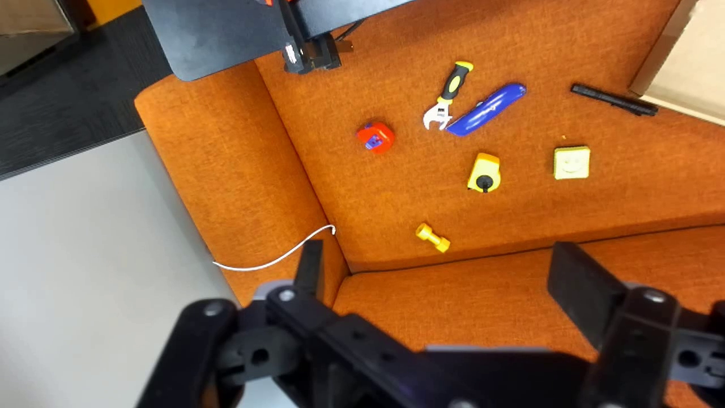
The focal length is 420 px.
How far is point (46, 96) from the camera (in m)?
1.68
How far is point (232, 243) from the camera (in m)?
0.81
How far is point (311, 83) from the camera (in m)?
0.73
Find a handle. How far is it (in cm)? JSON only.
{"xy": [464, 67], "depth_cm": 64.1}
